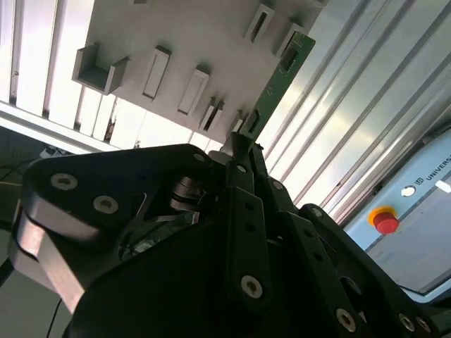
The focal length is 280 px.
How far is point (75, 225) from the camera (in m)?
0.068
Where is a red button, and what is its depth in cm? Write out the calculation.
Position in the image: (386, 222)
Opposite edges: (381, 212), (391, 233)
Size in the image = sqrt((391 - 381)**2 + (233 - 212)**2) = 23 px
Physical size ~ 3.1 cm
Distance from the camera = focal length * physical size / size in the image = 280 * 3.1 / 23 = 37.7 cm
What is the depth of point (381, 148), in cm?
36.3
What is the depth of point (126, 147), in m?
0.373
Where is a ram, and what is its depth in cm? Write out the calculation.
Position in the image: (276, 82)
Opposite edges: (245, 135), (306, 36)
Size in the image = sqrt((306 - 245)**2 + (135 - 36)**2) = 116 px
Physical size ~ 6.3 cm
Distance from the camera = focal length * physical size / size in the image = 280 * 6.3 / 116 = 15.2 cm
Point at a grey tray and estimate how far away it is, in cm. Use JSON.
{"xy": [211, 36], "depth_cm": 29.0}
